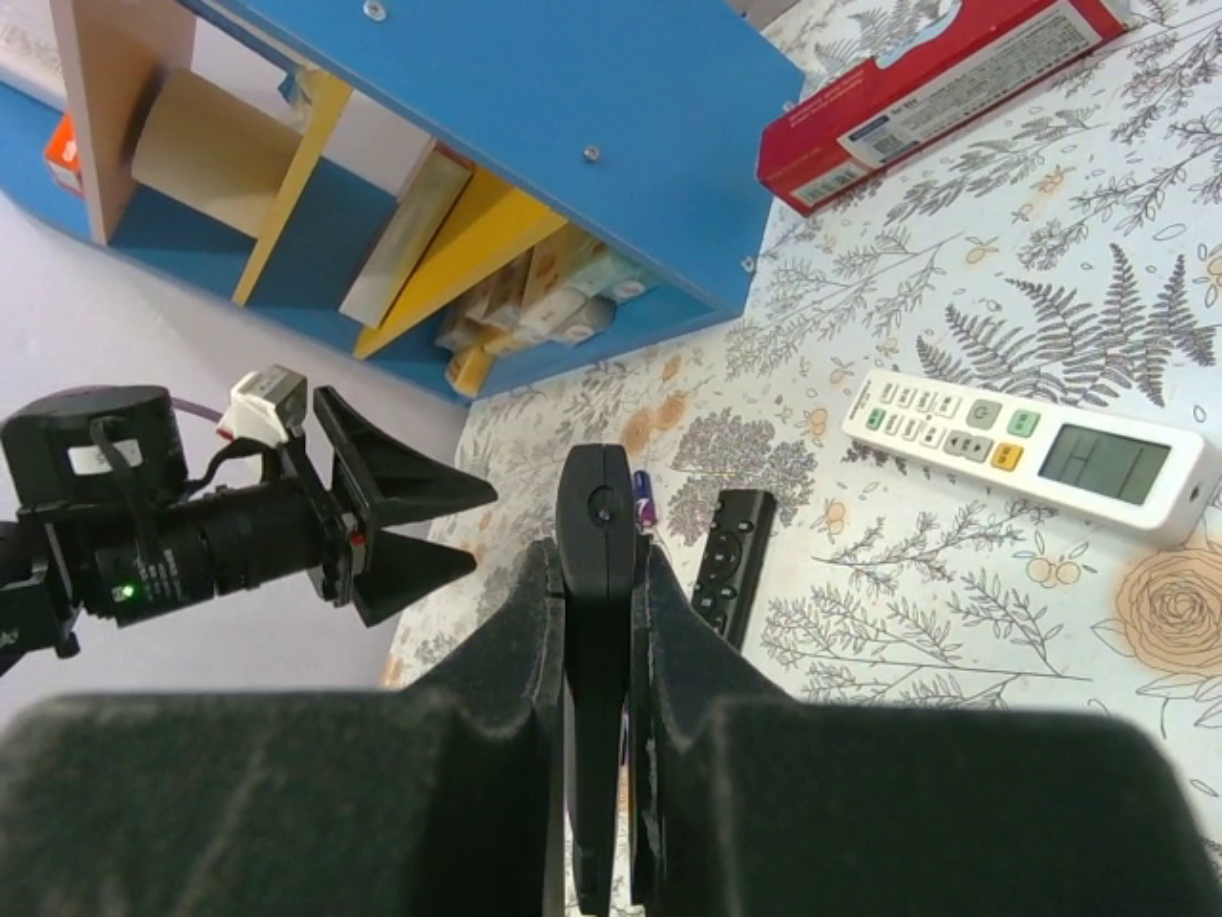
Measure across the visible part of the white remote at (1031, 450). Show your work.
Real size ≈ 3.4 cm
Endpoints: (1018, 491), (1047, 404)
Size in the image = √((1047 − 1018)² + (491 − 404)²) = 92 px
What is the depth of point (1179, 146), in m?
0.292
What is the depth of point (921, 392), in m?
0.327
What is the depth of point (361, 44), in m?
0.367
